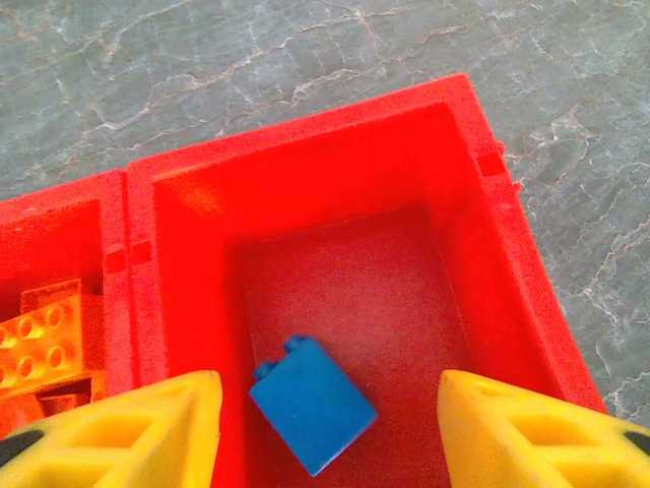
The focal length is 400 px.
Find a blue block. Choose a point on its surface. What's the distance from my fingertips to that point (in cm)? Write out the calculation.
Where the fingertips would meet: at (330, 390), depth: about 9.3 cm
Blue block: at (313, 404), depth: about 14.5 cm
Forward = object depth - fingertip depth = 14.5 - 9.3 = 5.2 cm
Right of the fingertips: about -0.6 cm
Down from the fingertips: about 2.5 cm
Total distance = sqrt(forward^2 + right^2 + down^2) = sqrt(5.2^2 + (-0.6)^2 + 2.5^2) = 5.8 cm
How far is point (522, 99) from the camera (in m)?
0.210
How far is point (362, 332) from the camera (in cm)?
18.3
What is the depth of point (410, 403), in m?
0.171
